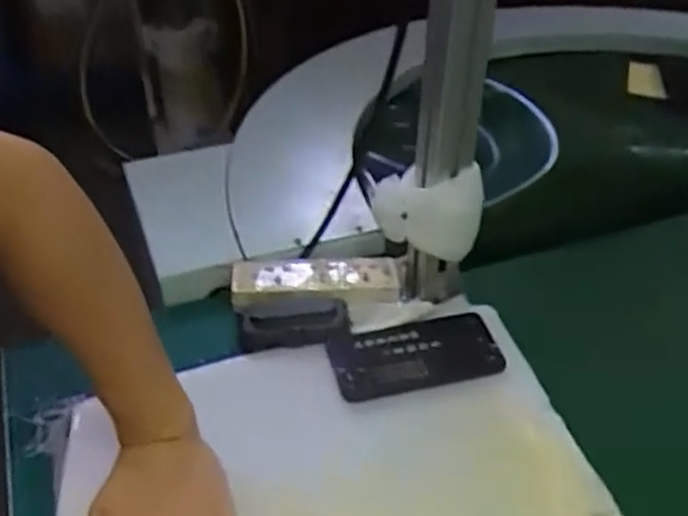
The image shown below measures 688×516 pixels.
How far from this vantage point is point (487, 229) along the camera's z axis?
2.954 feet

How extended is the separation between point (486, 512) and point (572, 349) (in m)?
0.351

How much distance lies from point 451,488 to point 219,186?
585 millimetres

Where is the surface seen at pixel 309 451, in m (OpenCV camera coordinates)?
(-0.029, 0.162, 0.614)

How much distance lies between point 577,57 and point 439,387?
982mm

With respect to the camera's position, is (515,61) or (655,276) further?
(515,61)

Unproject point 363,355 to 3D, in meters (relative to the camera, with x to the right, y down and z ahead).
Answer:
(0.019, 0.092, 0.689)

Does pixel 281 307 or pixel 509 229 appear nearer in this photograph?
pixel 281 307

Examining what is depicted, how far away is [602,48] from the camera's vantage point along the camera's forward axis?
1420mm

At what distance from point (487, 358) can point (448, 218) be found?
136 mm

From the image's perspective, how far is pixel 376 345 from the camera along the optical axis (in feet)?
2.293

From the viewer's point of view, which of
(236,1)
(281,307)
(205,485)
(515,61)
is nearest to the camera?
(205,485)

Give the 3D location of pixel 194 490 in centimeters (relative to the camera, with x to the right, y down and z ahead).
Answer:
(-11.2, 17.5, 55.0)

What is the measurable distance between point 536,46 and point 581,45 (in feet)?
0.283

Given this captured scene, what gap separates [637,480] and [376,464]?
0.433m

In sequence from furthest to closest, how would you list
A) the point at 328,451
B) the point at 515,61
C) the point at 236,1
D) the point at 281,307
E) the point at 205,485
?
the point at 236,1 → the point at 515,61 → the point at 281,307 → the point at 328,451 → the point at 205,485

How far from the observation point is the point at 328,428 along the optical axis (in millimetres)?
632

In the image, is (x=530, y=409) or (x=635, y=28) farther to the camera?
(x=635, y=28)

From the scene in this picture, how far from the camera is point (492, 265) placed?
2.782 feet

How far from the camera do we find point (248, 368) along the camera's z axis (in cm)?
68.8

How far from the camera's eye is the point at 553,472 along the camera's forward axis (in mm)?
594

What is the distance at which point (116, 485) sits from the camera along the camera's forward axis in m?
0.551

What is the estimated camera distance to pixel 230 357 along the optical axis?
703mm
